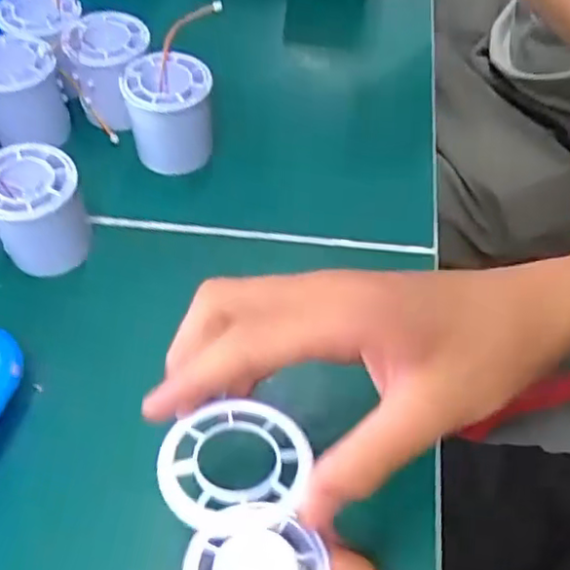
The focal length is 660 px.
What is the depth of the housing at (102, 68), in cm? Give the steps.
Endpoints: (116, 11), (116, 133)
Real span ≈ 8.2 cm
Apparent span = 133 - 11 = 122 px
Depth = focal length × real span / apparent span = 660 × 8.2 / 122 = 44.4 cm
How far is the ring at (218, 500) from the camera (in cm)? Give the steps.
Endpoints: (156, 464), (313, 464)
Real span ≈ 5.9 cm
Apparent span = 313 - 156 = 157 px
Depth = focal length × real span / apparent span = 660 × 5.9 / 157 = 24.8 cm
